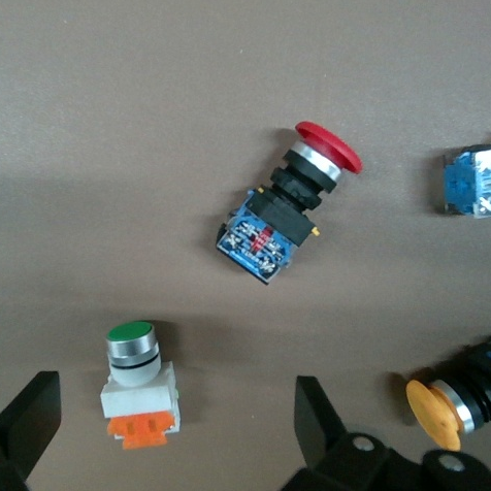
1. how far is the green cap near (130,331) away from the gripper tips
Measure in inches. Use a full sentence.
The green cap near (130,331) lies roughly 2.5 in from the fingertips.
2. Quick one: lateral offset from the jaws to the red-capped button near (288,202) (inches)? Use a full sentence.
The side-to-side move that centers the gripper on the red-capped button near (288,202) is 2.0 in right.
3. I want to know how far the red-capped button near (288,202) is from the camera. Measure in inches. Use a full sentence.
In camera coordinates, the red-capped button near (288,202) has a depth of 7.5 in.
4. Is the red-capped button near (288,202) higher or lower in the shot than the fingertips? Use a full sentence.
In the shot, the red-capped button near (288,202) appears higher than the fingertips.
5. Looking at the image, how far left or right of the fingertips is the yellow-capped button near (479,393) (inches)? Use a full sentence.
The left/right displacement of the yellow-capped button near (479,393) relative to the tool tip is 6.0 in right.
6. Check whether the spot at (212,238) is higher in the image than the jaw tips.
Yes.
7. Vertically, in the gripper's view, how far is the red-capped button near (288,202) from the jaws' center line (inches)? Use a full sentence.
For the arm to point straight at the red-capped button near (288,202), its up/down shift in the gripper's own frame is 3.2 in up.
